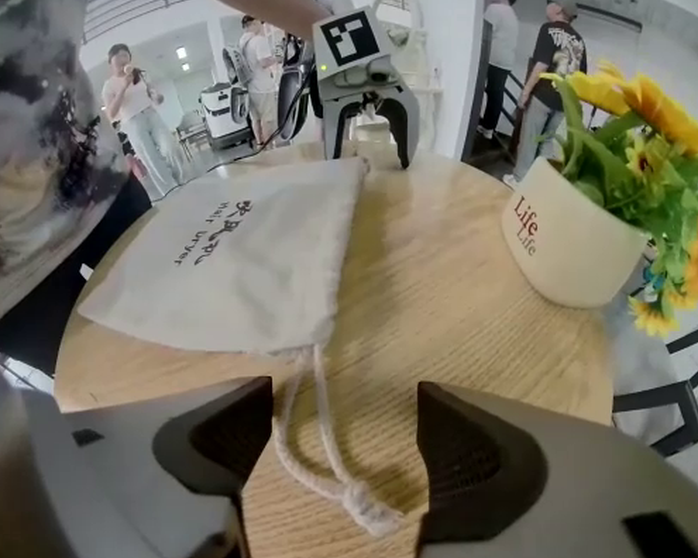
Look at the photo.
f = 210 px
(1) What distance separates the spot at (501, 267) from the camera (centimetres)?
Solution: 15.5 cm
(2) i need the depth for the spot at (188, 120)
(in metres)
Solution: 2.177 m
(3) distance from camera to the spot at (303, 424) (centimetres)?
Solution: 9.5 cm
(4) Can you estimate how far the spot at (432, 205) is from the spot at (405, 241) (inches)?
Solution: 2.8 in
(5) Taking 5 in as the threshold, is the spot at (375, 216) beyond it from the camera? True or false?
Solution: true
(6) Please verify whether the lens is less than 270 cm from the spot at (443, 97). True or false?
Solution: true
